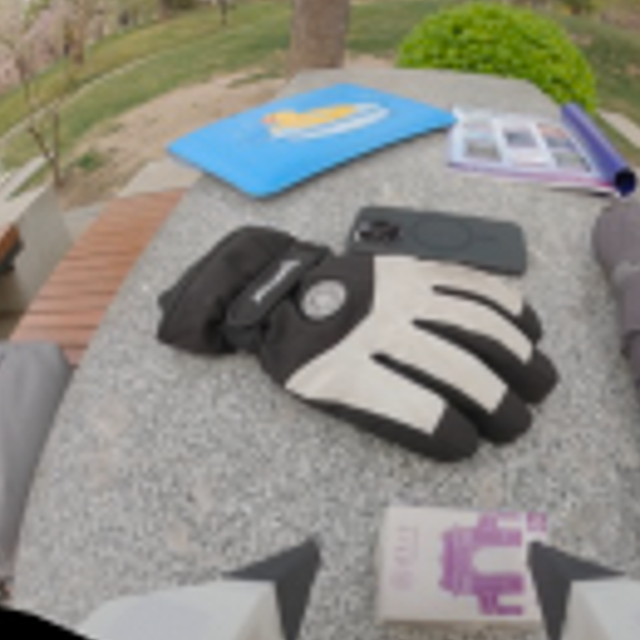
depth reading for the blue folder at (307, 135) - 49.0 cm
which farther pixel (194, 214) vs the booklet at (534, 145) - The booklet at (534, 145)
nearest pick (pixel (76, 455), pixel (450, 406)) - Pixel (450, 406)
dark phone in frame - Yes
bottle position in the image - Can't see any bottle
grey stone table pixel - (135, 465)
